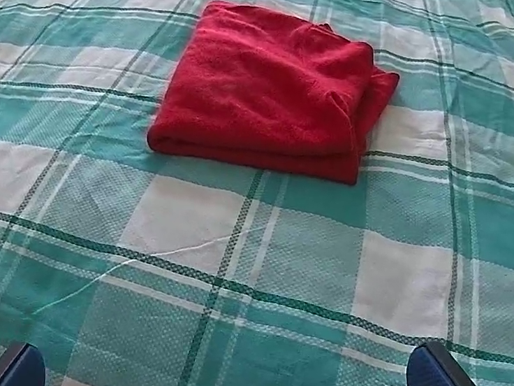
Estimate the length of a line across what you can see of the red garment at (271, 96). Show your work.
Real span ≈ 19.3 cm
Opposite edges: (174, 70), (375, 124)
Span in pixels = √((375 − 174)² + (124 − 70)²) = 208 px
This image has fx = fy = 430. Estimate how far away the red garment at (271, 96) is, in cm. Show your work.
Distance = focal length × real span / span in pixels = 430 × 19.3 / 208 = 39.9 cm
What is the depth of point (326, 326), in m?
0.27
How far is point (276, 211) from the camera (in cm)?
32.5
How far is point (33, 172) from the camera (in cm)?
34.7
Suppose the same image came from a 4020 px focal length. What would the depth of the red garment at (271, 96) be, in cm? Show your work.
Distance = focal length × real span / span in pixels = 4020 × 19.3 / 208 = 373.0 cm
